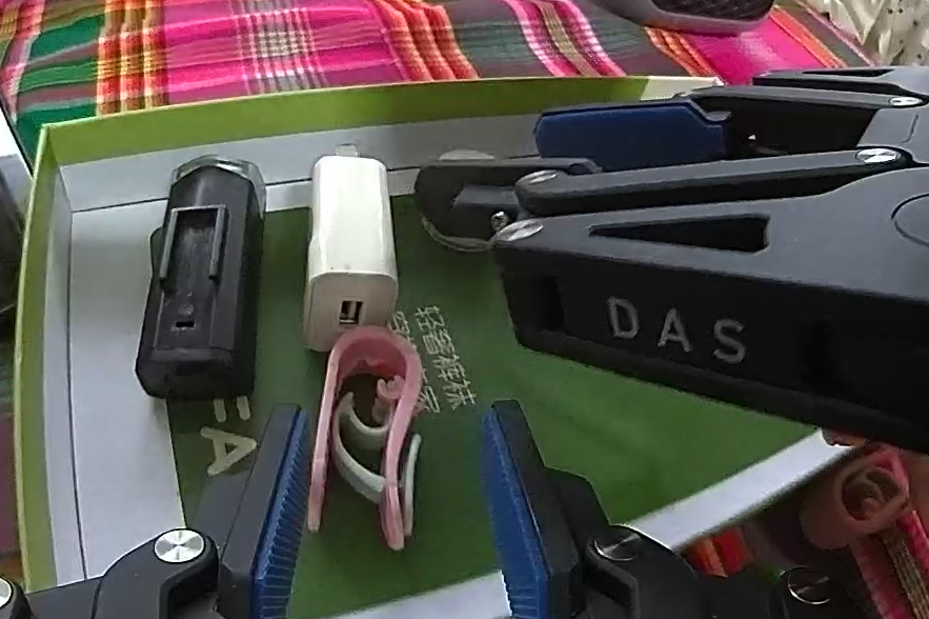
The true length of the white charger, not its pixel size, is 45 mm.
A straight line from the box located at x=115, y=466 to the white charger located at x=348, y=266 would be 73 mm long.
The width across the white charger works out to 20 mm.
